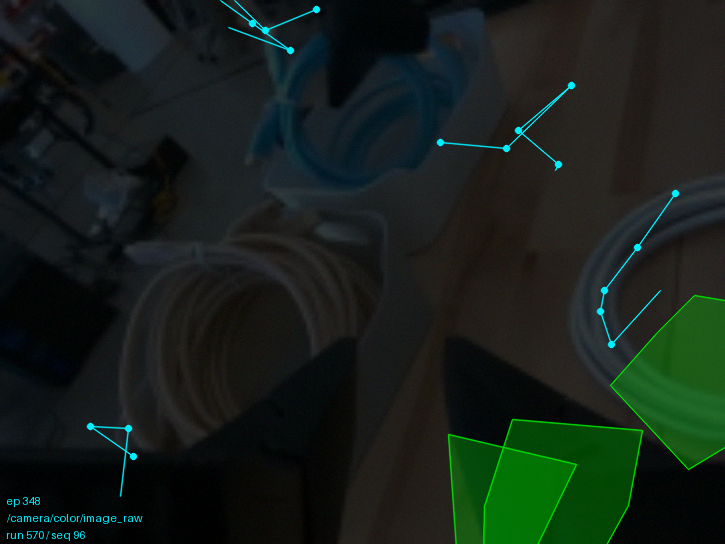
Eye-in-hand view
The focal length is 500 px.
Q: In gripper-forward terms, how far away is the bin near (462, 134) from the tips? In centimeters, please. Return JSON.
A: {"value_cm": 32.4}
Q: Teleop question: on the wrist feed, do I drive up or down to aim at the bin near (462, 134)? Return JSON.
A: {"value": "up"}
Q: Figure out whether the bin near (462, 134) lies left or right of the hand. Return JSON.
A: {"value": "right"}
